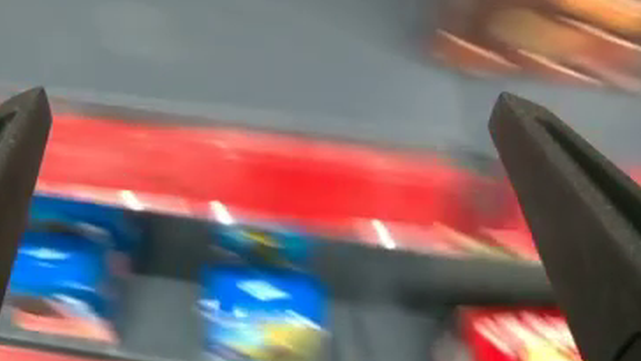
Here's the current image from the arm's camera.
Q: I need to know which is nearer the camera, the point at 541,166 or the point at 134,287.
[a] the point at 134,287
[b] the point at 541,166
A: [b] the point at 541,166
Q: Work out how far the point at 465,171 is from the camera's viewpoint.
[a] 0.117 metres
[b] 0.928 metres
[c] 0.466 metres
[d] 0.234 metres
A: [d] 0.234 metres
Q: Say the depth of the point at 134,289.
[a] 0.542 metres
[b] 0.365 metres
A: [a] 0.542 metres
Q: How far would I have to move to get from the point at 363,210 to the point at 541,166 in a straight line?
[a] 0.351 metres
[b] 0.216 metres
[c] 0.082 metres
[d] 0.133 metres
A: [d] 0.133 metres
Q: Has the point at 363,210 got more than 0.5 metres of space between it and the camera?
[a] No
[b] Yes
A: [a] No
